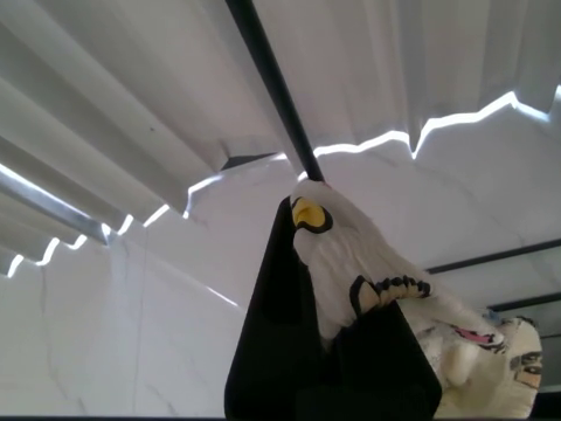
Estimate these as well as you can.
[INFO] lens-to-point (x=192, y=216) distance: 5.1 feet
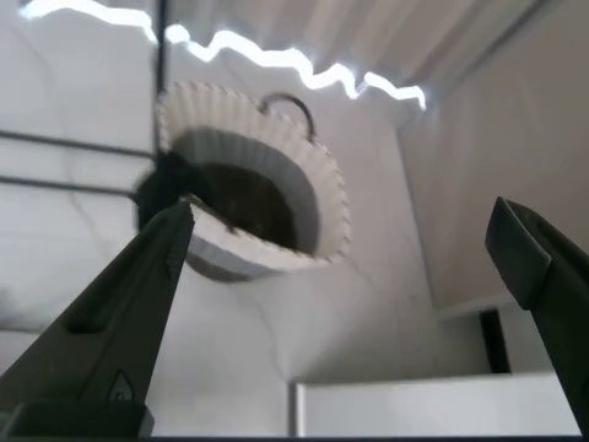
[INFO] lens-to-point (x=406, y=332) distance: 4.4 feet
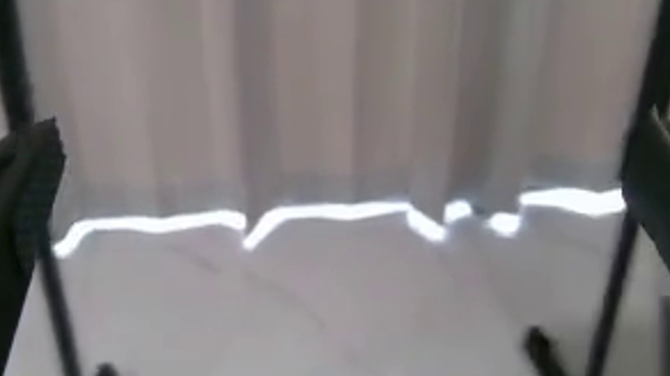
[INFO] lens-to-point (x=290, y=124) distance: 4.9 feet
